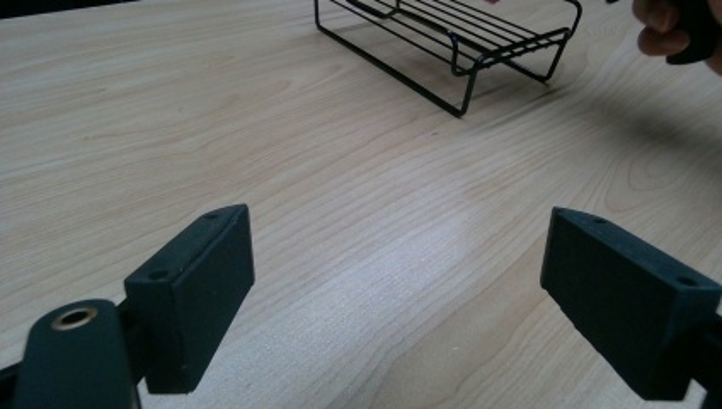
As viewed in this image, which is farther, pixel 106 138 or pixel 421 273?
pixel 106 138

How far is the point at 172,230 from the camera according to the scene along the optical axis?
181 mm

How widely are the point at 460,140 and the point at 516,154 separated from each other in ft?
0.120

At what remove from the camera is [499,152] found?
0.238m

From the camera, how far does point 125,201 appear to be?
192mm

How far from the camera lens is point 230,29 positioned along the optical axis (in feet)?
1.147

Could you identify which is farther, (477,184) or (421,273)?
(477,184)

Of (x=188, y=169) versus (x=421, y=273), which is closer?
(x=421, y=273)

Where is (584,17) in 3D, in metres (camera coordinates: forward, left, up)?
(0.432, -0.264, 0.220)

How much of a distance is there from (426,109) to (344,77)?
0.244 ft

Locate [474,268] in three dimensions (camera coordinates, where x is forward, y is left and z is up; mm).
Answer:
(175, -54, -30)

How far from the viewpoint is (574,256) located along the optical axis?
85 millimetres

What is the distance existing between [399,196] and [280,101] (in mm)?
122

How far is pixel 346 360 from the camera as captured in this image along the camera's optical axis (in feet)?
0.469

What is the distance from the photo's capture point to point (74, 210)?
0.610 ft

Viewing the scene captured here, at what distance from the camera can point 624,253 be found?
72 millimetres
